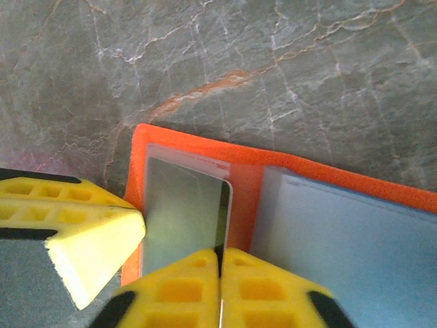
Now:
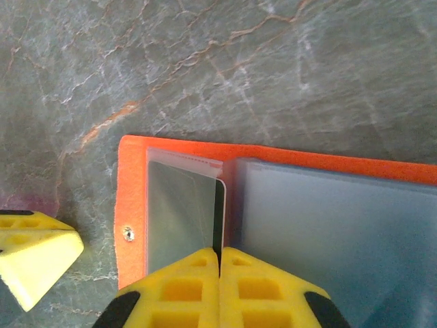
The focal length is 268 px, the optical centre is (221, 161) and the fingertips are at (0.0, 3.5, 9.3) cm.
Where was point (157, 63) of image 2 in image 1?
[293, 22]
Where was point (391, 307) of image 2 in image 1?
out of view
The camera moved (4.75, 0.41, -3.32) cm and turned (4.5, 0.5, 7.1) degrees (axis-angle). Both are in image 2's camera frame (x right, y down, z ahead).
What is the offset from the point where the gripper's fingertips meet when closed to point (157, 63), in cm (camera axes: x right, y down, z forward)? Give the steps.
In image 1: (293, 22)
Lens distortion: small
With the camera's turn undone = (293, 22) rotated by (-4.5, -0.5, -7.1) degrees = (272, 41)
Shift in x = 272 - 157 = 115 px
Pixels from centre = 272 - 221 = 51 px
Depth = (focal length × move right - pixels from centre × move ahead) / shift = (268 × 4.75 - 51 × (-3.32)) / 115 = (1273 - (-169.32)) / 115 = 1442.32 / 115 = 12.5 cm
Right of the camera = (x - centre x) × depth / focal length = (157 - 221) × 12.5 / 268 = -3.0 cm
Down from the camera = (y - centre y) × depth / focal length = (63 - 161) × 12.5 / 268 = -4.6 cm
Offset = (right, down, depth) - fingertips = (-3.0, -4.6, 12.5) - (0.0, 3.5, 9.3) = (-3.0, -8.1, 3.2) cm
Between the fingers? no
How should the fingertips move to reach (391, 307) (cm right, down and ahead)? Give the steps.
In image 1: out of view, so can't triangulate
Depth by eye ≈ 7.6 cm
Right of the camera = (x - centre x) × depth / focal length = (391 - 221) × 7.6 / 268 = 4.8 cm
Down from the camera = (y - centre y) × depth / focal length = (307 - 161) × 7.6 / 268 = 4.1 cm
Offset = (right, down, depth) - fingertips = (4.8, 4.1, 7.6) - (0.0, 3.5, 9.3) = (4.8, 0.6, -1.7) cm
Between the fingers? maybe
